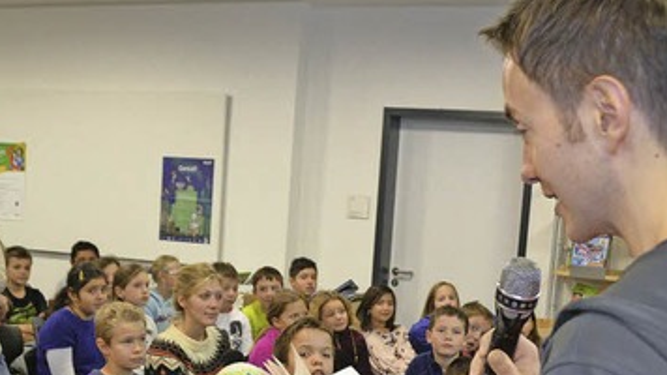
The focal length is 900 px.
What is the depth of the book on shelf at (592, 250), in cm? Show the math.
Edges: (569, 251), (609, 251)
Actual size: about 26.7 cm
Size in pixels = 609 - 569 = 40 px
Depth = focal length * actual size / size in pixels = 900 * 26.7 / 40 = 600.8 cm
